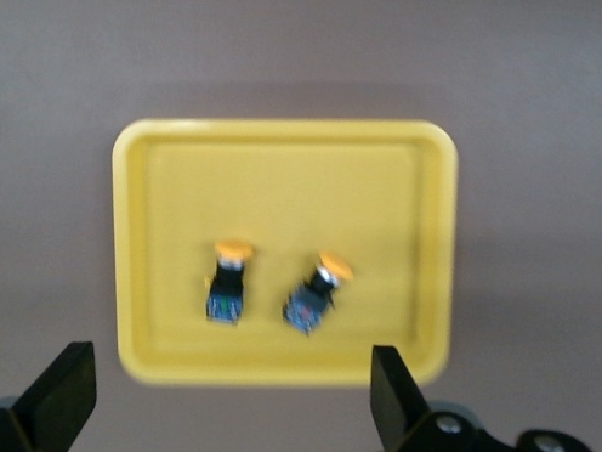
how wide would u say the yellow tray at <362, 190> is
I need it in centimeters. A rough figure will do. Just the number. 33
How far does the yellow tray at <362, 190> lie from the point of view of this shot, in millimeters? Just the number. 486
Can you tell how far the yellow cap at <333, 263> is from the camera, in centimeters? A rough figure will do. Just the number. 47
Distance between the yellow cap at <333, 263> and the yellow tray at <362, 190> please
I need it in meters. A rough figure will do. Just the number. 0.08
